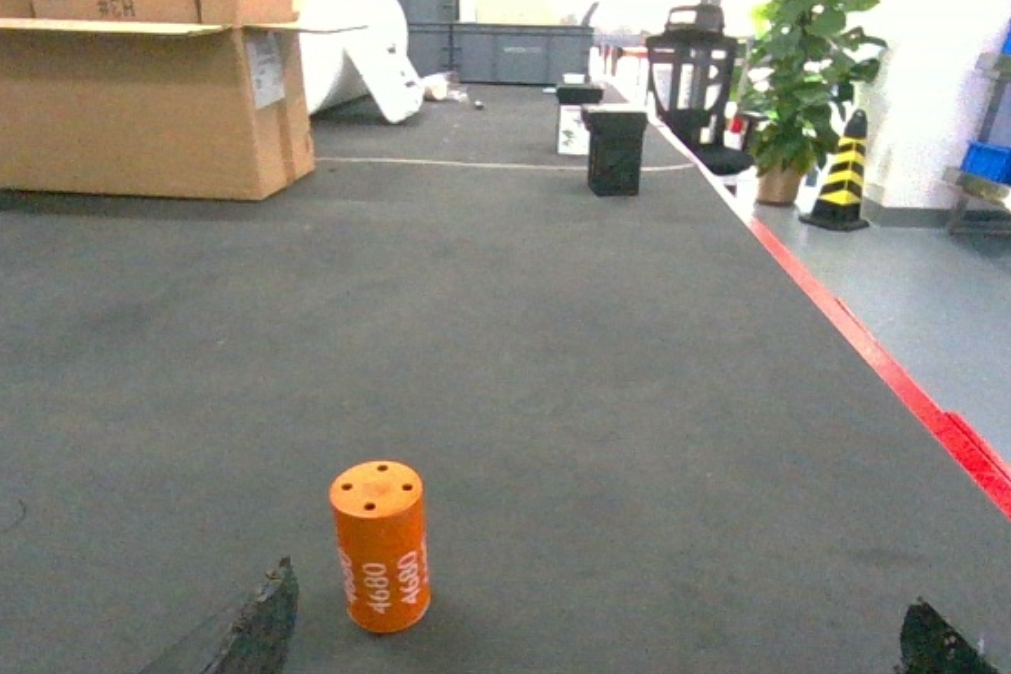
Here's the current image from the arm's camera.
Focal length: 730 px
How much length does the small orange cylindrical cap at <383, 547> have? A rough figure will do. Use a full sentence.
The actual length of the small orange cylindrical cap at <383, 547> is close to 9 cm.
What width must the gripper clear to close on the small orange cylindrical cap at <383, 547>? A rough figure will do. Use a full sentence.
The small orange cylindrical cap at <383, 547> measures 4 cm across.
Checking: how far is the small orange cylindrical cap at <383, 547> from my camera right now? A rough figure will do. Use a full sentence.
The z-distance from the camera to the small orange cylindrical cap at <383, 547> is 35 cm.
